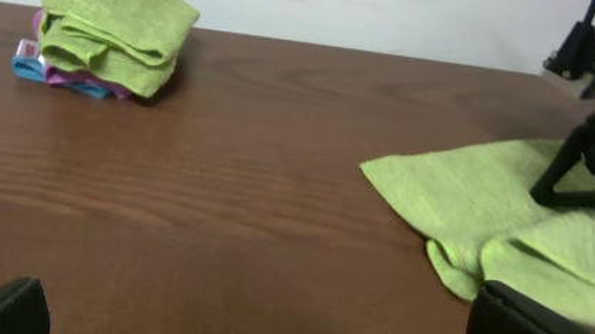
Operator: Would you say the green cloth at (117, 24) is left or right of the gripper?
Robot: Left.
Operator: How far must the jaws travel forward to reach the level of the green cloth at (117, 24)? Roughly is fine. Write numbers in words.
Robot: Thirty-four centimetres.
